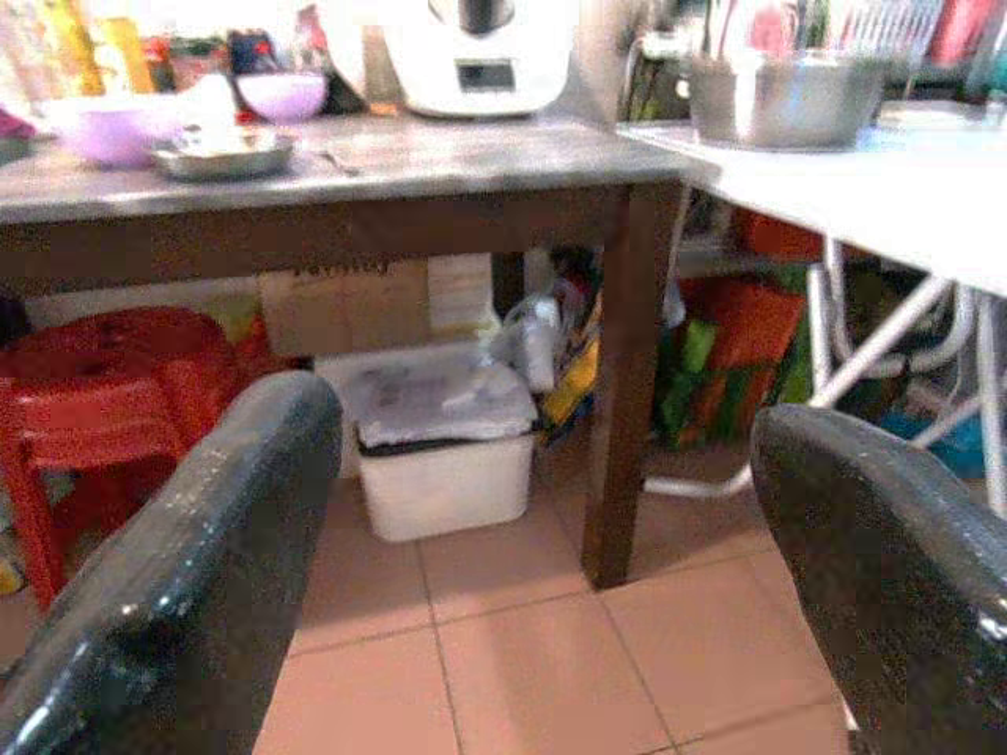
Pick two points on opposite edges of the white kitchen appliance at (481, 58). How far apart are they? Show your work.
True size ≈ 28.6 cm
Opposite edges: (392, 58), (568, 58)
Size in pixels = 568 − 392 = 176 px
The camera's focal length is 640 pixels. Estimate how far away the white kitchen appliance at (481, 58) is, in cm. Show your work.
Depth = focal length × true size / size in pixels = 640 × 28.6 / 176 = 104.0 cm
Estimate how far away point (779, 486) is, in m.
0.096
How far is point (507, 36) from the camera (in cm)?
104.4
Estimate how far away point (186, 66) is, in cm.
101.9
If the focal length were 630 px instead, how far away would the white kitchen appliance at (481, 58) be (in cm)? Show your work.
Depth = focal length × true size / size in pixels = 630 × 28.6 / 176 = 102.4 cm
